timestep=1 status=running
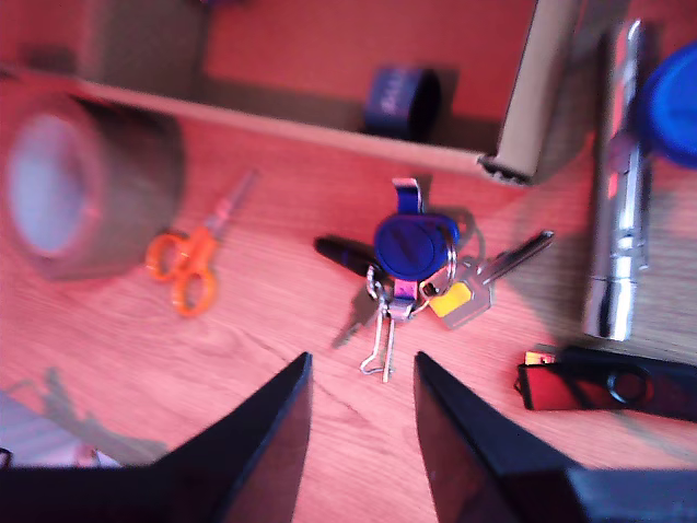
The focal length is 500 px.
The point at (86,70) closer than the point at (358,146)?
No

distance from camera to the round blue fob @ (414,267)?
About 21.7 cm

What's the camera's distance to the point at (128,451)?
About 34.3 cm

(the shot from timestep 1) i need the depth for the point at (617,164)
About 17.3 cm

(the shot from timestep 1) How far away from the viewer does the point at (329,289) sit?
About 25.3 cm

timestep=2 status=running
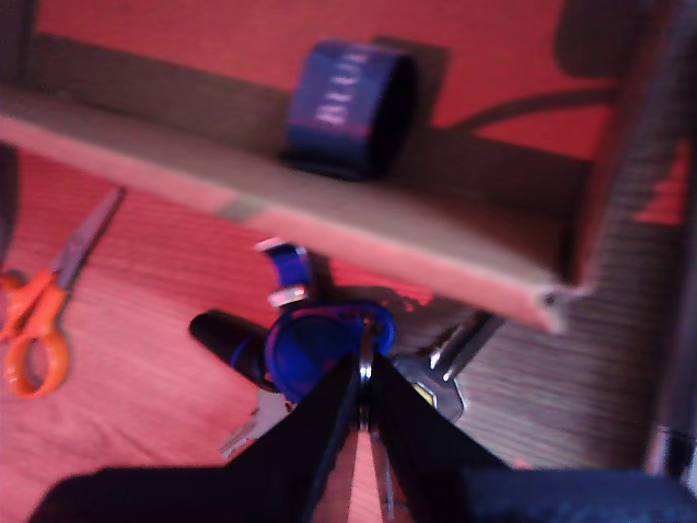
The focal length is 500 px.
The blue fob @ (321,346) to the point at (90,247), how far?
About 10.9 cm

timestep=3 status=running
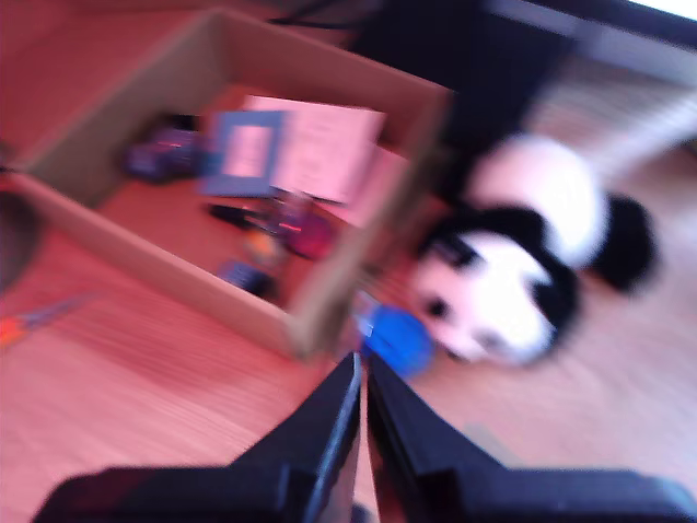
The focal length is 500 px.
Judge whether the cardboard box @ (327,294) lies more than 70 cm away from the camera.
No

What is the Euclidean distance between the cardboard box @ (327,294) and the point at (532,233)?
About 12.3 cm

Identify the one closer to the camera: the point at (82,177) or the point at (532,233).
The point at (532,233)

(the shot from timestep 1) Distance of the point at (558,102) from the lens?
About 19.3 cm

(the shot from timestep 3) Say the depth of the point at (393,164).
About 39.8 cm

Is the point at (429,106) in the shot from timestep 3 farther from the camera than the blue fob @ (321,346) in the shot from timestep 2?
Yes

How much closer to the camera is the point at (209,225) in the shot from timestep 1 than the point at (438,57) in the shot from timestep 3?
16.5 cm

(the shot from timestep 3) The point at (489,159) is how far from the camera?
About 32.6 cm

